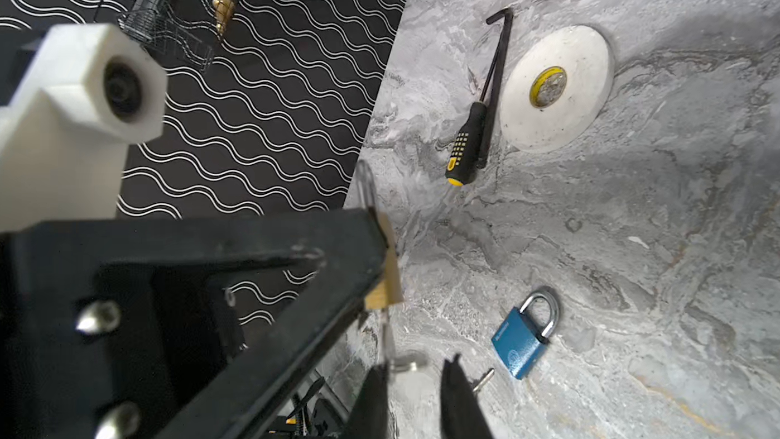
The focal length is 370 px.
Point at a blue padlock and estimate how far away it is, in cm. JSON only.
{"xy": [520, 344], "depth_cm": 28.7}
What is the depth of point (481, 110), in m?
0.423
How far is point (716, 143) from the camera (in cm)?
23.8
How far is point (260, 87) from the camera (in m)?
0.679
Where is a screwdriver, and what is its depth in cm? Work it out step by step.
Pixel: (472, 142)
Edges: (460, 186), (509, 8)
Span in pixels = √((509 - 460)² + (186 - 8)²) = 185 px
Actual span ≈ 21.8 cm
Distance from the camera = focal length × actual span / span in pixels = 370 × 21.8 / 185 = 43.6 cm
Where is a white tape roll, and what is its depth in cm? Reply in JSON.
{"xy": [546, 116], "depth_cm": 34.7}
